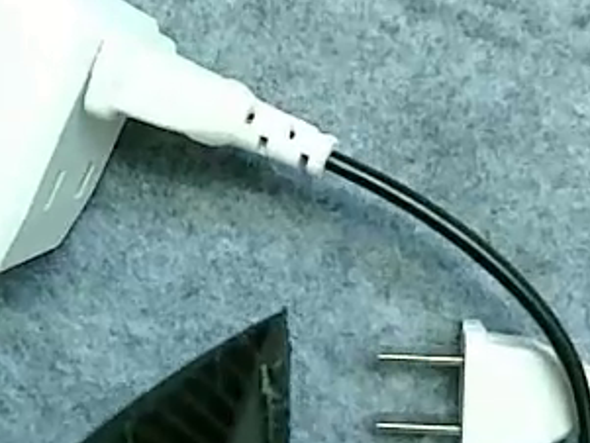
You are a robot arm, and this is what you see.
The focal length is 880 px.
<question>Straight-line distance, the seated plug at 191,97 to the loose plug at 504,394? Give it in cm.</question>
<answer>7.2 centimeters</answer>
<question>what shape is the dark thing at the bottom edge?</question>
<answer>Pointed, roughly triangular</answer>
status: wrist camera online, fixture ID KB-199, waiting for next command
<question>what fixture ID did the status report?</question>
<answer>The fixture ID is KB-199.</answer>
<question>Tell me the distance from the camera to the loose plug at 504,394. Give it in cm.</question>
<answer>14.9 centimeters</answer>
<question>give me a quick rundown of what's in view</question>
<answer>A white plug with a black cord is pushed into a white block at the upper left, on a mottled grey-blue surface. Another white plug with two bare metal pins lies at the lower right. A dark pointed piece, probably a gripper finger, pokes in from the bottom edge.</answer>
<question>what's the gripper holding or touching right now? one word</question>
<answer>Nothing</answer>
